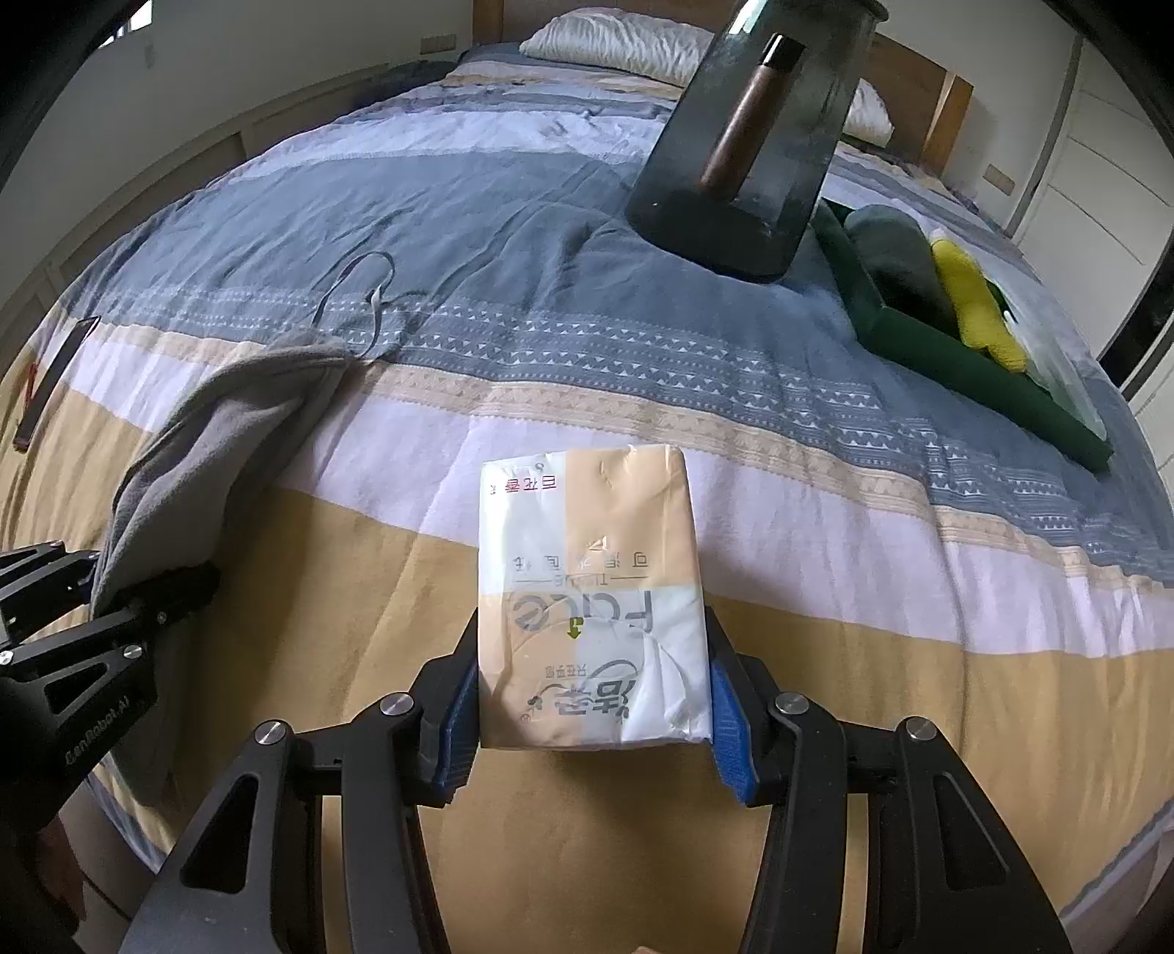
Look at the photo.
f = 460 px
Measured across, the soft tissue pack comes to 4.7 cm.
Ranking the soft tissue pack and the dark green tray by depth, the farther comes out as the dark green tray.
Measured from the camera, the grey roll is 22.6 cm away.
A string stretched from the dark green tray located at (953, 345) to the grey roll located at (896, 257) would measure 7.5 cm.
